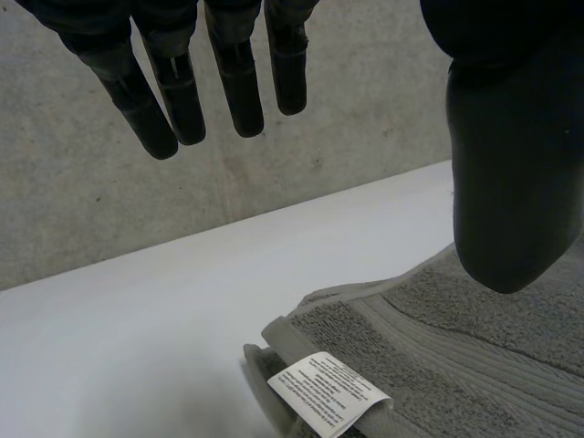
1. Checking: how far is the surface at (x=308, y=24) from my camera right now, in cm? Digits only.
70
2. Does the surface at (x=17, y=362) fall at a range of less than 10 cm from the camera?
no
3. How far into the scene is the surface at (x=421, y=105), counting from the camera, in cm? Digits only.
88
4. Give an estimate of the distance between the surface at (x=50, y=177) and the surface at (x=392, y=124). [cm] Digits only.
70
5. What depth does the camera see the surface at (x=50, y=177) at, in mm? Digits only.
535
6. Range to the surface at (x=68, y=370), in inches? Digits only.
13
